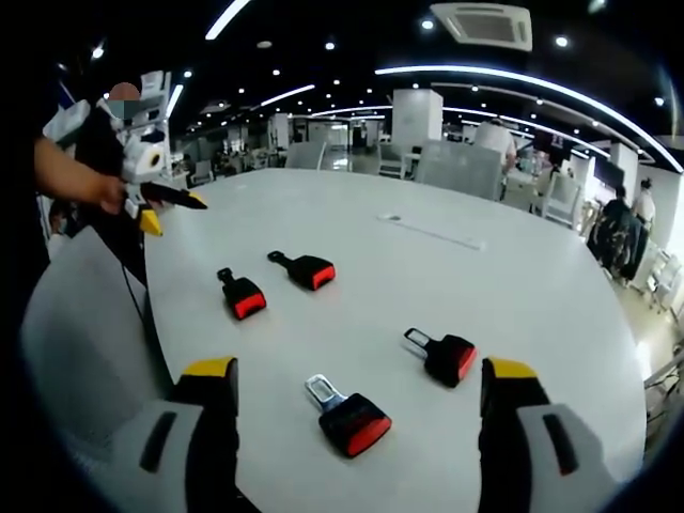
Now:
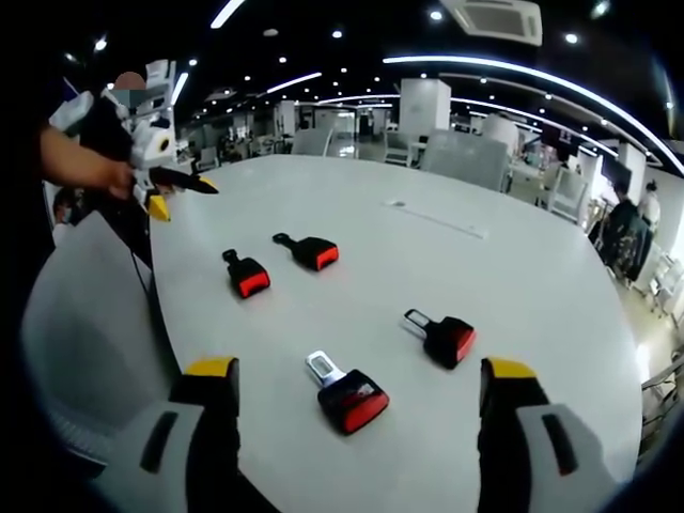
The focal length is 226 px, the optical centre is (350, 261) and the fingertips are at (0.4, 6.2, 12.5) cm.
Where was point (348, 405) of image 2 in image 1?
[350, 430]
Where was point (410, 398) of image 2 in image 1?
[412, 417]
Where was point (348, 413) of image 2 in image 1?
[351, 437]
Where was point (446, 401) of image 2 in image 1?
[447, 418]
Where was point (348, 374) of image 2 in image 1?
[350, 398]
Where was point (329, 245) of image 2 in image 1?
[326, 264]
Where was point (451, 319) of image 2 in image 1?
[452, 336]
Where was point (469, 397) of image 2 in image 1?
[471, 413]
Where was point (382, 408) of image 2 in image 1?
[384, 431]
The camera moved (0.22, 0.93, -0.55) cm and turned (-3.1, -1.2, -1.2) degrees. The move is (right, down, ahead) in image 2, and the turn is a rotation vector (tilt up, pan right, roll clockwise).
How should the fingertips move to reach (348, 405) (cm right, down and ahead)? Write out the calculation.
In image 1: (350, 430)
Lens distortion: too large to triangulate
Estimated depth: about 15.5 cm
Right of the camera: about -0.2 cm
Down from the camera: about 11.6 cm
From the fingertips = (right, down, depth) - fingertips = (-0.2, 11.6, 15.5) - (0.4, 6.2, 12.5) = (-0.6, 5.4, 3.0) cm
Between the fingers? no
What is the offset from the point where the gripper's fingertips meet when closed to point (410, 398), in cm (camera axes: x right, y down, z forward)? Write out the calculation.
In image 1: (412, 417)
Lens distortion: too large to triangulate
Estimated depth: about 18.3 cm
Right of the camera: about 5.8 cm
Down from the camera: about 13.1 cm
From the fingertips = (right, down, depth) - fingertips = (5.8, 13.1, 18.3) - (0.4, 6.2, 12.5) = (5.4, 6.9, 5.8) cm
Between the fingers? no
